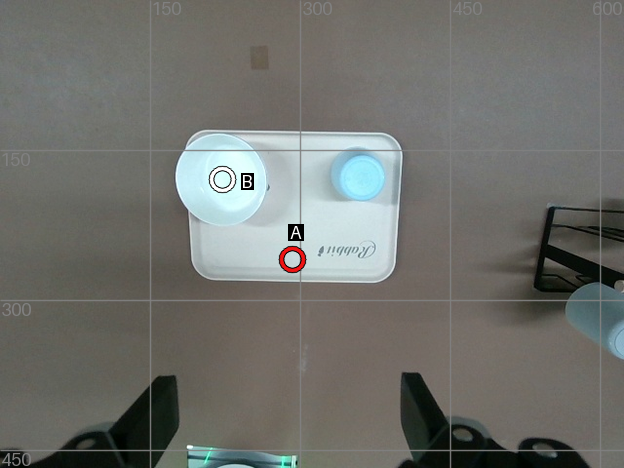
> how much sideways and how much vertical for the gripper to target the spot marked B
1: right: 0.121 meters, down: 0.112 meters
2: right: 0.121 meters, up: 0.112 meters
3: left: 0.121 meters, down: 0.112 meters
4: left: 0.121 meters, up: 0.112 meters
4
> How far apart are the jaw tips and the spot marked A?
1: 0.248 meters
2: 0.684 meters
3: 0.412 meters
3
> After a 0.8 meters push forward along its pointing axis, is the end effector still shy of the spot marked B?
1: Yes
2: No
2
